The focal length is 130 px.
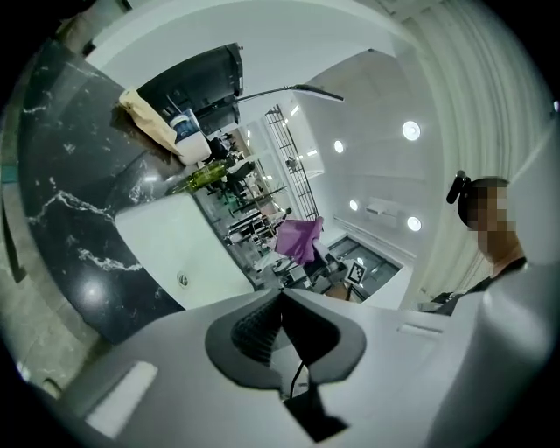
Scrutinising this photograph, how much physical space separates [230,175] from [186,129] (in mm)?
2861

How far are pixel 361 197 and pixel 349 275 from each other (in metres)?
6.084

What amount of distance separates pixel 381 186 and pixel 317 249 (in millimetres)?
5401

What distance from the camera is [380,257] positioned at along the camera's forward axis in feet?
15.548

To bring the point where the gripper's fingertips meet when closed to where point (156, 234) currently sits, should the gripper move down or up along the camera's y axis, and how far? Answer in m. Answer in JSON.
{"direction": "up", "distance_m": 0.040}

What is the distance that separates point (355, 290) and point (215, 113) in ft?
19.601

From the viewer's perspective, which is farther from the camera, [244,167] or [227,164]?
[244,167]

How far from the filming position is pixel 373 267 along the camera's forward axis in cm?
458.5

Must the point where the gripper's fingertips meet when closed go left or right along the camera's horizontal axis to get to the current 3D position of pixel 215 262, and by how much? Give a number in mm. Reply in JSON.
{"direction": "left", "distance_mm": 178}

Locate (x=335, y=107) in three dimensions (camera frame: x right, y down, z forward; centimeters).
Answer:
(205.5, -433.0, 368.2)

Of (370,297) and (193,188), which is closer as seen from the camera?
(193,188)

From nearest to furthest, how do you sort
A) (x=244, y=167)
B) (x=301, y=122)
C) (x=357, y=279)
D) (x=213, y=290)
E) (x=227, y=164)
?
(x=213, y=290), (x=357, y=279), (x=227, y=164), (x=244, y=167), (x=301, y=122)

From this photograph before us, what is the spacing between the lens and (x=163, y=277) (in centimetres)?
13.8

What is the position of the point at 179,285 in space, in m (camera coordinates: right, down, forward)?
(-0.150, 0.091, 0.163)

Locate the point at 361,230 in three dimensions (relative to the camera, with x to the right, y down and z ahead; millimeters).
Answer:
(3817, 236, 5574)

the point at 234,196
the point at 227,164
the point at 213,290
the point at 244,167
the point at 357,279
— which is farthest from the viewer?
the point at 234,196

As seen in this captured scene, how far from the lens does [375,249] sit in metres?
4.774

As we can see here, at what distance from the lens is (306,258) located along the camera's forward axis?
1.209 ft

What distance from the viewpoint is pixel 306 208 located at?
6.600 meters

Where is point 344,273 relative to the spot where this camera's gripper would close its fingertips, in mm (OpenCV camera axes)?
(174, 81, 228)

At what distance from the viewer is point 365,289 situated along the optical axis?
13.350 ft

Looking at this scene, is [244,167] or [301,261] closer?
[301,261]

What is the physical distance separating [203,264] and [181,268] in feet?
0.258

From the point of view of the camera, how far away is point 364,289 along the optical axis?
4091 millimetres

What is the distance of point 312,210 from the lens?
6.720 meters

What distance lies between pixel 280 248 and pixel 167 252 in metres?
0.287

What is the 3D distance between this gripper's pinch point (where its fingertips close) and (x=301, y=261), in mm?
273
